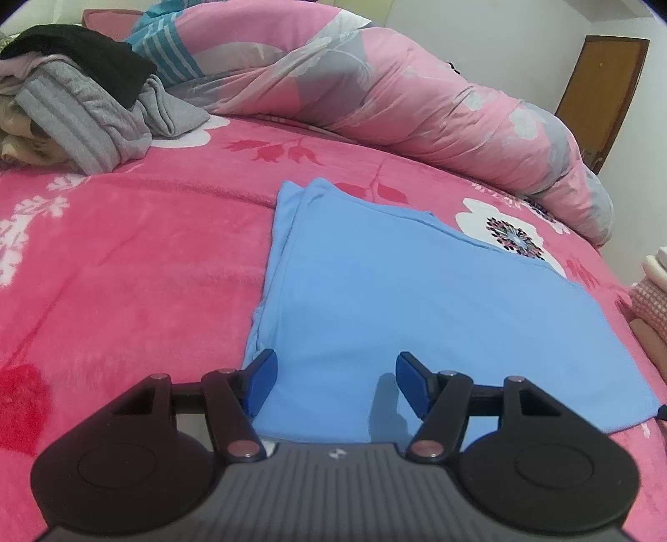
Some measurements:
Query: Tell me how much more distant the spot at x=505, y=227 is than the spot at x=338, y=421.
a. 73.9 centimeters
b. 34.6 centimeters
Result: b
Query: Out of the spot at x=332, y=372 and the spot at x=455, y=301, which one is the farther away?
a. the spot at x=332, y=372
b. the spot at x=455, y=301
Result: b
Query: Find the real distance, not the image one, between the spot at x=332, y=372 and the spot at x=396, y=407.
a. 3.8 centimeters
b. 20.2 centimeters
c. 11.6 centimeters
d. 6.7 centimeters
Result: a
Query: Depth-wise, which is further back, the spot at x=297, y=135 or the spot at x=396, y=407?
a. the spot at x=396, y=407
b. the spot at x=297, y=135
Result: b
